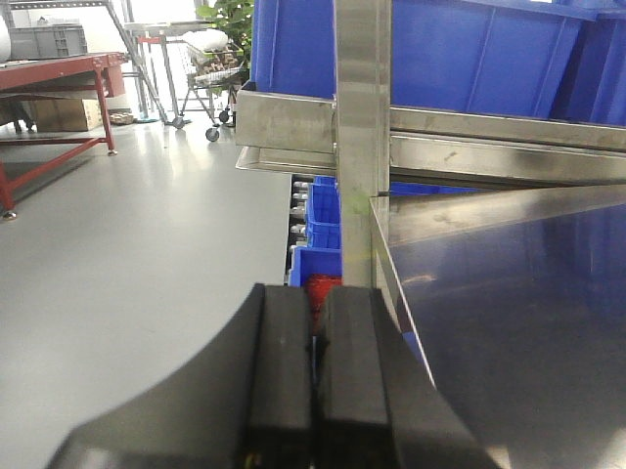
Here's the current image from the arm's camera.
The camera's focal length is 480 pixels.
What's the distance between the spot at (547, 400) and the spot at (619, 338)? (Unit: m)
Close to 0.095 m.
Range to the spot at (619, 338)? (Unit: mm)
About 332 mm from the camera.
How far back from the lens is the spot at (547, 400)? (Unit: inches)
11.0 in or so.
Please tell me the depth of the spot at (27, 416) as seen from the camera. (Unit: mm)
That's 1188 mm.
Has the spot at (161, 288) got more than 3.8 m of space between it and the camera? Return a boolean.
false
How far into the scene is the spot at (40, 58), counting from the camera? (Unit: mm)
2835 mm or so.
